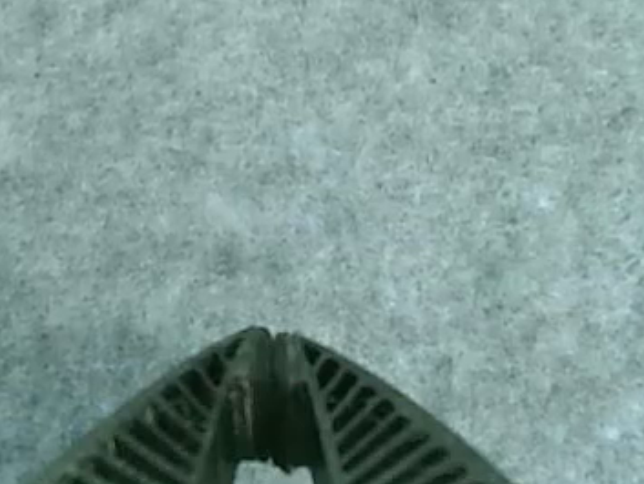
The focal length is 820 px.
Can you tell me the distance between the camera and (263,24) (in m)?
0.199

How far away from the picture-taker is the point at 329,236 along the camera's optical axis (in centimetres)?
18.2

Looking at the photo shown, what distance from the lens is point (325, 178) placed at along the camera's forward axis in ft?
0.609

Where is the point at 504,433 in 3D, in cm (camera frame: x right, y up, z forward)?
(3.6, -3.8, 16.7)

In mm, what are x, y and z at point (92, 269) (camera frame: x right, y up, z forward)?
(-50, -6, 180)

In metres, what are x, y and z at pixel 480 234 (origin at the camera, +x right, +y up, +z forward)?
(0.035, 0.002, 0.180)

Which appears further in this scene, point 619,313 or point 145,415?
point 619,313

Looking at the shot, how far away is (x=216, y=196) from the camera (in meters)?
0.185

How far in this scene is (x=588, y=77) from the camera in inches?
7.53

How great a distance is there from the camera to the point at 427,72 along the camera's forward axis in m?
0.193

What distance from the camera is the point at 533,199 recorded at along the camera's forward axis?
0.598ft

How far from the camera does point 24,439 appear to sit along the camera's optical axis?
6.67 inches

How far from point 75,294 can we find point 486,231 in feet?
0.295

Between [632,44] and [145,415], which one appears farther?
[632,44]

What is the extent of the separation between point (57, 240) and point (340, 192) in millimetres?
63

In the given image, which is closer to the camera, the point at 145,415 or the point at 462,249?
the point at 145,415

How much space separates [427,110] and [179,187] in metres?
0.060

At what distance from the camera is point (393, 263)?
0.179 m

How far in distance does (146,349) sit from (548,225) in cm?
9.0

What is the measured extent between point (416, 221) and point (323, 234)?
0.021m
